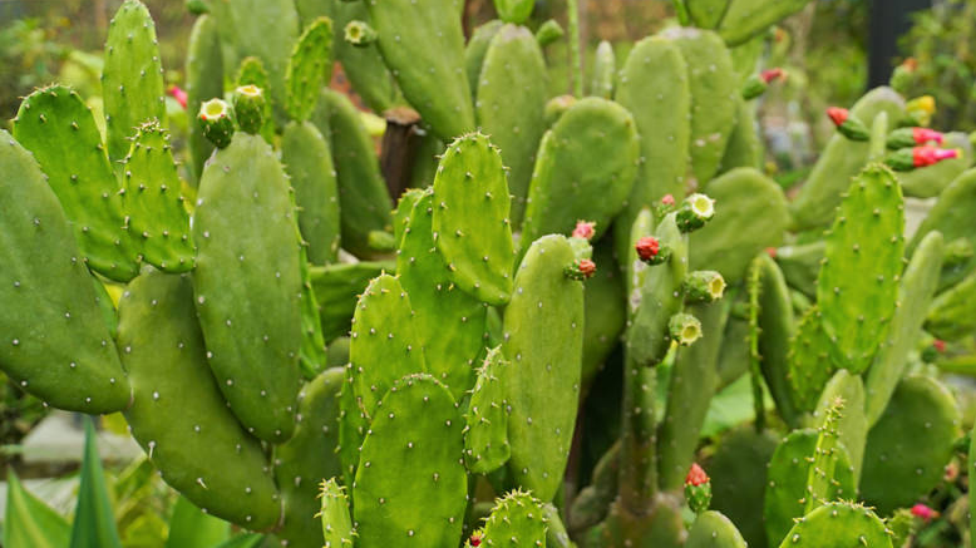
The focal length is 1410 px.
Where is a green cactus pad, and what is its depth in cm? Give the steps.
Pixel: (250, 284)
Edges: (237, 133), (265, 439)
Span in pixels = √((265 − 237)² + (439 − 133)²) = 307 px
Real span ≈ 24.0 cm
Depth = focal length × real span ÷ span in pixels = 1410 × 24.0 ÷ 307 = 110.2 cm
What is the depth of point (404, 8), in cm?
123.0
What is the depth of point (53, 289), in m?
1.061
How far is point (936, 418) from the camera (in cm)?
121.5
